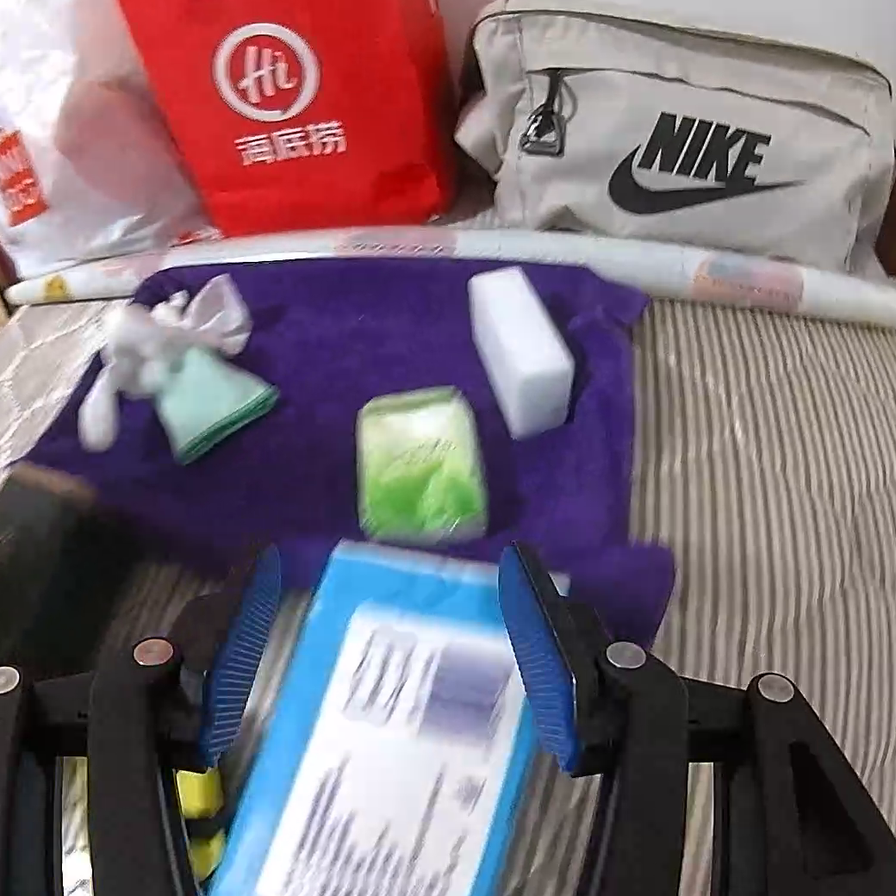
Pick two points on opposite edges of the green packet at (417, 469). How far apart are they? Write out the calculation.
Actual span: about 5.9 cm
Edge pixels: (356, 479), (480, 459)
Apparent span = sqrt((480 - 356)^2 + (479 - 459)^2) = 126 px
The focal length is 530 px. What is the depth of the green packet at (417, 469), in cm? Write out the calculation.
Distance from the camera = focal length * actual span / apparent span = 530 * 5.9 / 126 = 24.8 cm
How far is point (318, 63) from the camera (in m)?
0.322
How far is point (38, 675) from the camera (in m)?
0.200
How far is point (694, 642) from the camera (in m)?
0.195
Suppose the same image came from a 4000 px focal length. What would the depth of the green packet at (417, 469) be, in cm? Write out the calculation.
Distance from the camera = focal length * actual span / apparent span = 4000 * 5.9 / 126 = 187.3 cm
